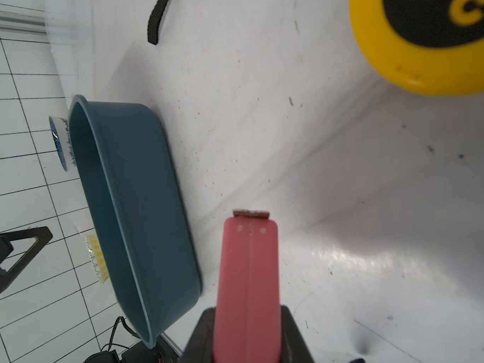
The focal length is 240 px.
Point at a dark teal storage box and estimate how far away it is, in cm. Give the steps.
Position in the image: (119, 143)
Opposite edges: (108, 103), (166, 328)
Size in the image = √((166 - 108)² + (328 - 103)²) = 232 px
True size ≈ 20.4 cm
Depth = focal length × true size / size in the image = 240 × 20.4 / 232 = 21.1 cm
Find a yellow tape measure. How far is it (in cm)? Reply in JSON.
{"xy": [453, 33], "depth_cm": 5.8}
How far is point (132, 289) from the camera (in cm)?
34.0
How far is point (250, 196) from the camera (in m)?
0.169
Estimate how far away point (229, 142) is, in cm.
17.2
